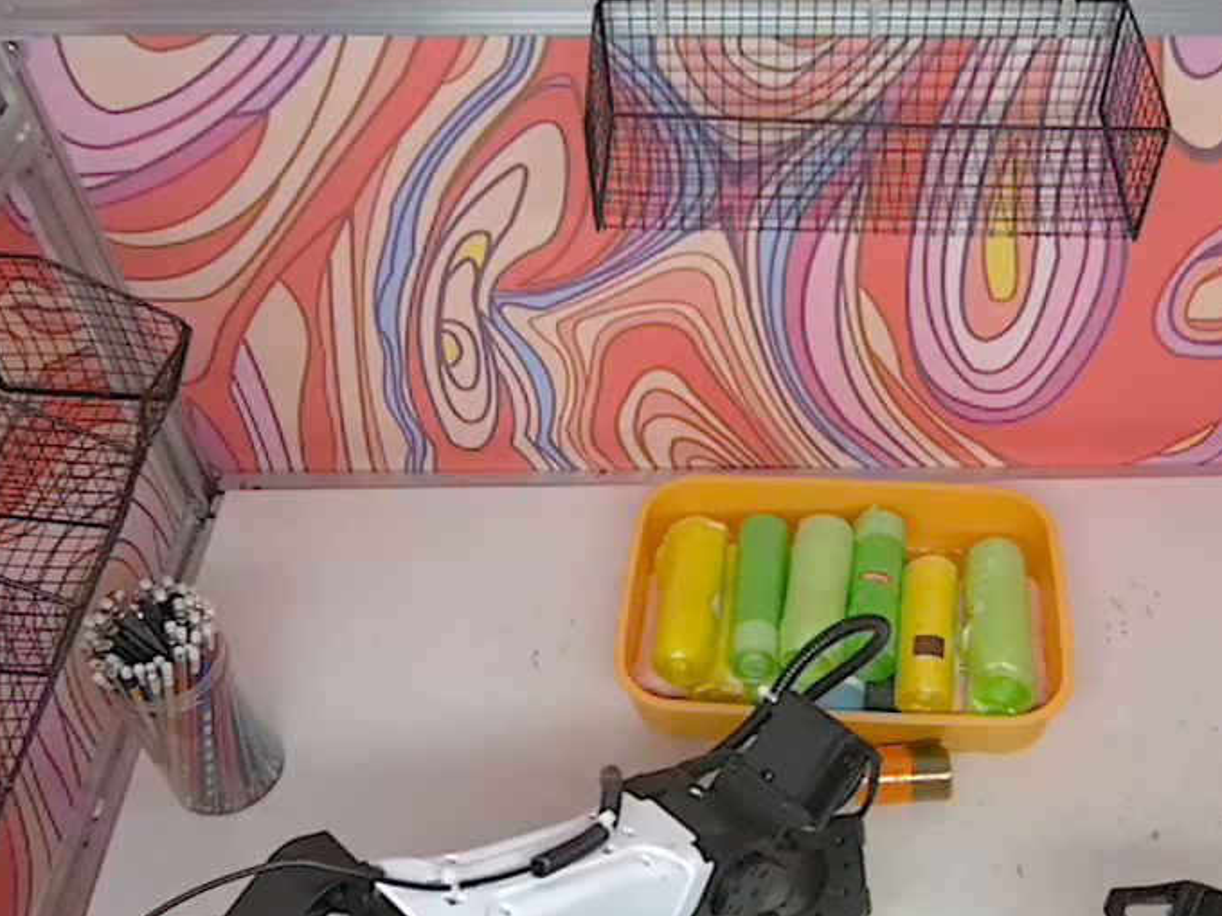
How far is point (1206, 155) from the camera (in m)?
1.024
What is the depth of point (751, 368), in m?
1.180
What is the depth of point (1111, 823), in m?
0.997
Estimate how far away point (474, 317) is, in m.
1.133
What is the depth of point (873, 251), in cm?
109.3
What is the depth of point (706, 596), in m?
1.025
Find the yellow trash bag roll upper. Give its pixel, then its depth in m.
(690, 583), 1.042 m
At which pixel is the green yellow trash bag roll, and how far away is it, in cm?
(927, 668), 99.0 cm
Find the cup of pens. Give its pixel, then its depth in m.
(161, 655), 0.871 m
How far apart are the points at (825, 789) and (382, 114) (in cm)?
62.0
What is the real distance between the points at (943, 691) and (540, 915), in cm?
49.7
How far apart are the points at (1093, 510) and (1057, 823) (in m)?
0.314
